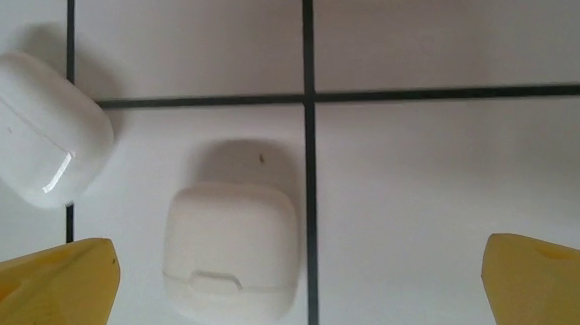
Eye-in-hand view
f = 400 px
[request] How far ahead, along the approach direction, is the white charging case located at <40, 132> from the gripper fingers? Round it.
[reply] 2 inches
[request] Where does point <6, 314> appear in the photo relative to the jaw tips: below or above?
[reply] below
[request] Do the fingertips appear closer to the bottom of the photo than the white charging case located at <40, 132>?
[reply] yes
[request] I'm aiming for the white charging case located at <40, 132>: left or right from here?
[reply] left
